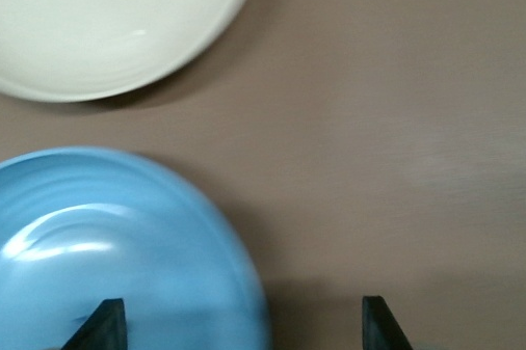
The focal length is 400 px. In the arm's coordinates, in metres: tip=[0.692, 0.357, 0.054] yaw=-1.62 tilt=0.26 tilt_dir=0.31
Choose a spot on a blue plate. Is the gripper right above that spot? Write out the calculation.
Blue plate: pixel (55, 232)
Where the gripper would land: (259, 281)
Error right in the picture ≈ -0.112 m
Error up in the picture ≈ 0.027 m
Picture right, in the arm's axes = (cos(yaw), sin(yaw)) = (cos(-1.62), sin(-1.62)) = (-0.049, -0.999)
Picture up, in the arm's axes = (-sin(yaw), cos(yaw)) = (0.999, -0.049)
Move = error right × picture right + error up × picture up = -0.112 × (-0.049, -0.999) + 0.027 × (0.999, -0.049) = (0.032, 0.111) m
New position = tip + move = (0.692, 0.357) + (0.032, 0.111) = (0.724, 0.468) m
Distance to move = √(0.032² + 0.111²) = 0.116 m
Lined up (within 0.02 m)? 0.116 ≥ 0.02, so no
